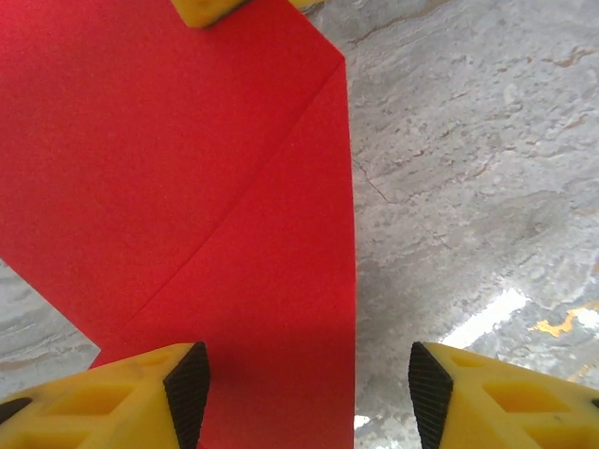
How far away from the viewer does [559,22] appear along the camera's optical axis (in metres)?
0.122

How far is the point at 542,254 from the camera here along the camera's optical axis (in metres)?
0.119

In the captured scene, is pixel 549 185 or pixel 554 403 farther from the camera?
pixel 549 185

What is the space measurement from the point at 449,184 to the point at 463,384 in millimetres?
72

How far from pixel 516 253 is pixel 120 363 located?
118 mm

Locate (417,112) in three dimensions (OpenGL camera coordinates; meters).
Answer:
(0.039, 0.037, -0.123)

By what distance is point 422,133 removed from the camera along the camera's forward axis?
4.83 inches

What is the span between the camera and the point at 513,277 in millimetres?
120

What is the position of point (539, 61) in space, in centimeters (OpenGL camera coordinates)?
(8.0, 5.5, -12.2)

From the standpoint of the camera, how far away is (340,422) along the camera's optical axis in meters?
0.119

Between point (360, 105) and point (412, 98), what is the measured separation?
0.017 meters

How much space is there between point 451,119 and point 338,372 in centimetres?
9.1

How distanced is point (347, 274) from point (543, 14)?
0.110 metres

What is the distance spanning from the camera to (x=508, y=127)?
0.121 m

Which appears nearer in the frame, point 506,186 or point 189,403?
point 189,403

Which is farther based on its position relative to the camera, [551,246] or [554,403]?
[551,246]

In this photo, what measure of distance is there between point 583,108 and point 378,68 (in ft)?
0.227

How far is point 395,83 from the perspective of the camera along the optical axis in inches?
4.86

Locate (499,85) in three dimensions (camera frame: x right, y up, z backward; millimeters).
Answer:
(67, 47, -122)

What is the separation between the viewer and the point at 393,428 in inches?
4.71

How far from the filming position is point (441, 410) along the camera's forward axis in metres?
0.072
